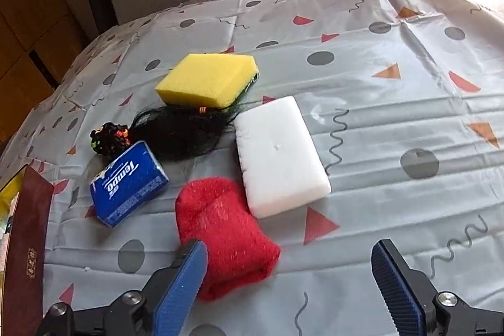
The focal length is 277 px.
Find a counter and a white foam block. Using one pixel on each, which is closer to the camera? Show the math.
Counter: at (469, 88), depth ≈ 22.3 cm
White foam block: at (282, 155), depth ≈ 20.1 cm
Depths: 20.1 < 22.3
Answer: white foam block
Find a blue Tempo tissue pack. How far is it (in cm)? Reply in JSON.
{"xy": [128, 182], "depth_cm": 20.9}
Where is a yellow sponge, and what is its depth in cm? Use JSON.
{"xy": [210, 79], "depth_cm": 26.5}
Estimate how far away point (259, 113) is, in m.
0.231
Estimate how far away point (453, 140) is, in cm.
19.7
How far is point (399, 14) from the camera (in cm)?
31.0
